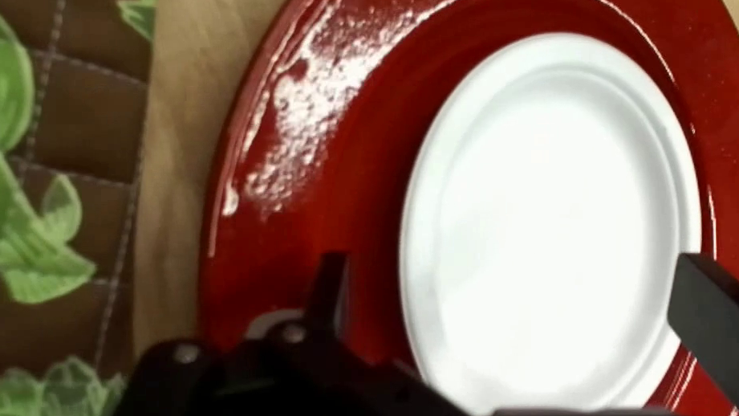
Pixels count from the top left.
nearer of the point at 634,68 and the red plate at 363,184: the red plate at 363,184
the point at 593,150 depth: 8.4 in
sensor-to-point at 473,392 distance: 7.4 in
camera range to the point at 310,307: 5.0 in
range to the point at 616,364: 8.8 in
sensor-to-point at 521,136 distance: 7.8 in
estimated depth of the point at 687,75: 9.2 in
the red plate at 363,184 → the point at 310,307 length: 2.2 in
